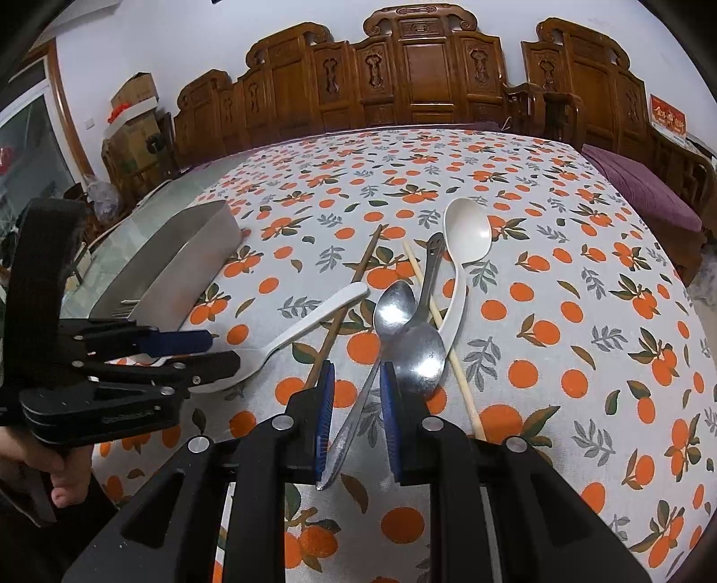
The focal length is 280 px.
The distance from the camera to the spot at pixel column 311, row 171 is 44.3 cm.
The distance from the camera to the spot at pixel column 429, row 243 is 24.3 cm.
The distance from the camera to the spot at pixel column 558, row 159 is 36.2 cm.
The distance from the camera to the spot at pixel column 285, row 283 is 24.5 cm.
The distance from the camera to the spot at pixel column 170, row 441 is 15.1 cm.
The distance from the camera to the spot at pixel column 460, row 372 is 15.4 cm.
